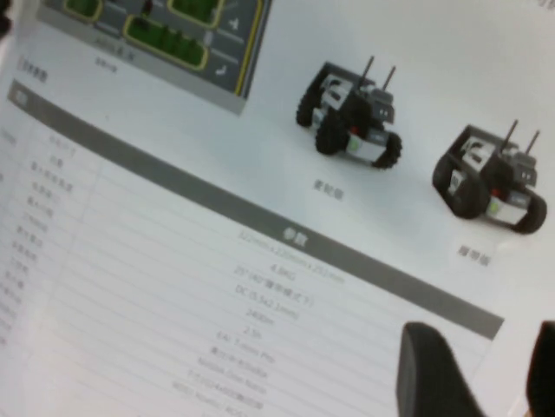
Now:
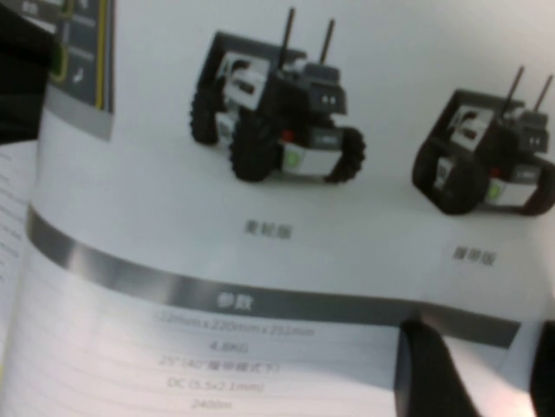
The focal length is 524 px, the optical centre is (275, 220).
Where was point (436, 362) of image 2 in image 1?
on the gripper
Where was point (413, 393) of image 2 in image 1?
on the gripper
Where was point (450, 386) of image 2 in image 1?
on the gripper
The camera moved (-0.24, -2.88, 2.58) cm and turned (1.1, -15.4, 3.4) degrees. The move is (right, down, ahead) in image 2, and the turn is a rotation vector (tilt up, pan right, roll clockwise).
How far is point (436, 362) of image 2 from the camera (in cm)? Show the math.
Match in image 1: it moves with the camera, so can't triangulate
Estimated depth ≈ 9.6 cm
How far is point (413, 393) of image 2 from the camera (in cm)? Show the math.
Match in image 1: it moves with the camera, so can't triangulate
Estimated depth ≈ 8.7 cm
